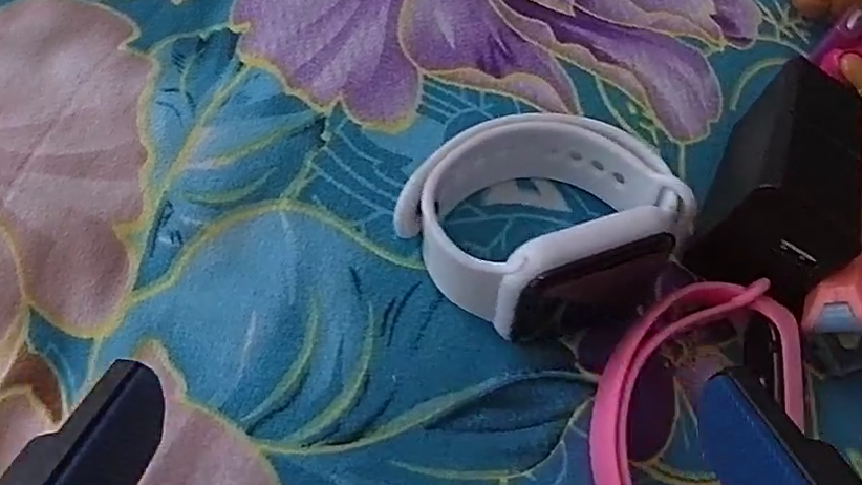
Teleop here, how wide is the white watch at (557, 278) so I can set the jaws? Tell me briefly.
That'd be about 5.5 cm.
Not the pixel distance, the real one: how far is the floral cloth at (108, 65) from the white watch at (557, 278)? Tell me briefly.
The distance is about 13.6 cm.
I'm trying to figure out if the floral cloth at (108, 65) or the white watch at (557, 278) is closer to the camera. Which? Tell me briefly.
The closer one is the white watch.
